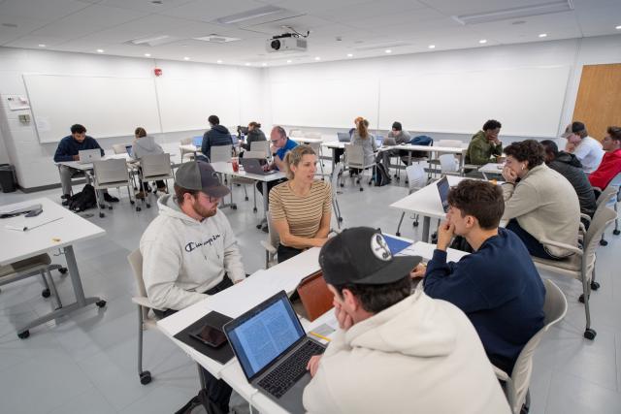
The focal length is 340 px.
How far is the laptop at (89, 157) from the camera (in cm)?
575.0
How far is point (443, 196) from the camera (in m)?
3.196
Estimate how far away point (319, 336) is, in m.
1.412
